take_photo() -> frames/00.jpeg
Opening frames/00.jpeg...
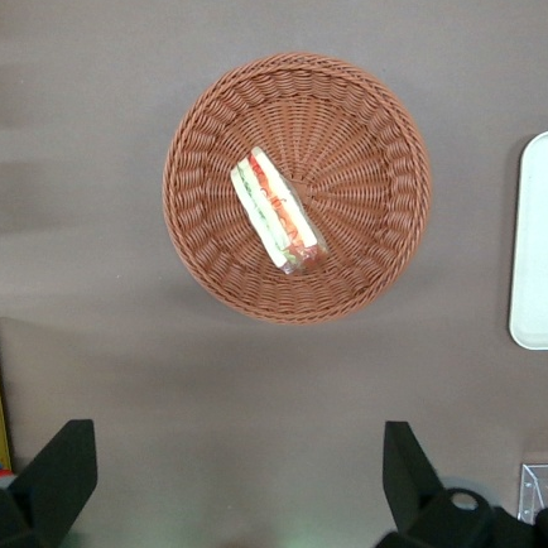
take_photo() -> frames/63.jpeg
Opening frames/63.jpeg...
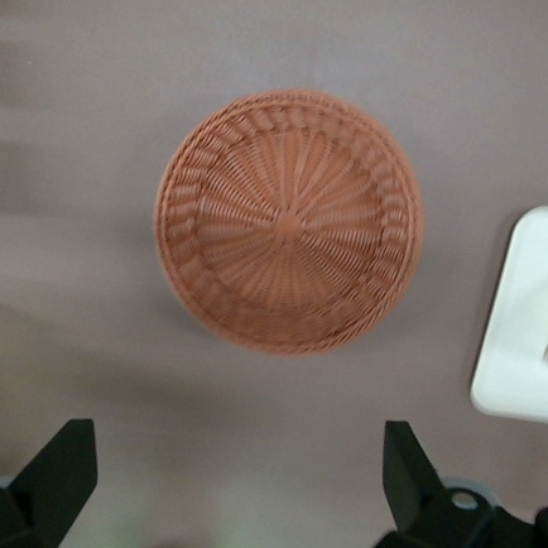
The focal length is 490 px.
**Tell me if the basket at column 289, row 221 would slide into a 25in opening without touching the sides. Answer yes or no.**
yes

